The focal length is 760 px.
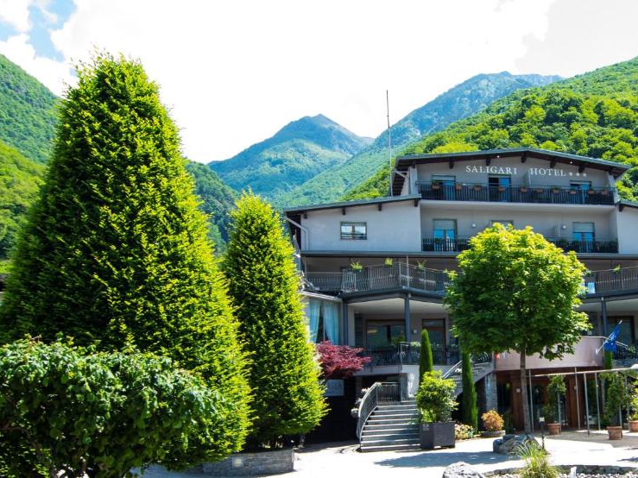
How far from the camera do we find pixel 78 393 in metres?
8.95

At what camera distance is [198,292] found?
12.8 metres

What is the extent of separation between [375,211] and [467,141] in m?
27.7

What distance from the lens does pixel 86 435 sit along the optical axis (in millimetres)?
9054

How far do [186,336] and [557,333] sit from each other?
13.5 metres

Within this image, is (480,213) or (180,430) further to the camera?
(480,213)

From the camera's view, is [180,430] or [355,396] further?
[355,396]

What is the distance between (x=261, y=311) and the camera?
19.3m

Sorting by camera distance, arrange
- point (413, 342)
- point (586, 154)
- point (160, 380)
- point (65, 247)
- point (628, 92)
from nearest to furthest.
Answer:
point (160, 380) < point (65, 247) < point (413, 342) < point (586, 154) < point (628, 92)

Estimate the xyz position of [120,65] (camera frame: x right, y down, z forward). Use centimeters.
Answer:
(-342, -300, 1292)

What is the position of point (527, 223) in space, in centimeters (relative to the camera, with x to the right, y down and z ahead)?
(1197, -92, 4405)

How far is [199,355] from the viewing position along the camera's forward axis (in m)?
12.6

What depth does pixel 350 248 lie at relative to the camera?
3952 cm

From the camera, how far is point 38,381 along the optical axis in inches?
345

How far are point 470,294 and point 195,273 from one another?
12.5 m

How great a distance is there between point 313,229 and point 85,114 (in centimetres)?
2726

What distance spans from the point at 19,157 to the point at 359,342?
44.5 metres

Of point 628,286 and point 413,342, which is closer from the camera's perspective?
point 413,342

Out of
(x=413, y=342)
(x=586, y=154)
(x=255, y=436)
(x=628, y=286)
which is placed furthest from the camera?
(x=586, y=154)

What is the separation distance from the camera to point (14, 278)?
11.6m

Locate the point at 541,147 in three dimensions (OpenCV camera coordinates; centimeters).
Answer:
(1764, -729, 6095)

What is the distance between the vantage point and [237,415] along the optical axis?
1366cm

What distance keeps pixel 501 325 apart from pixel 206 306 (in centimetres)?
1204
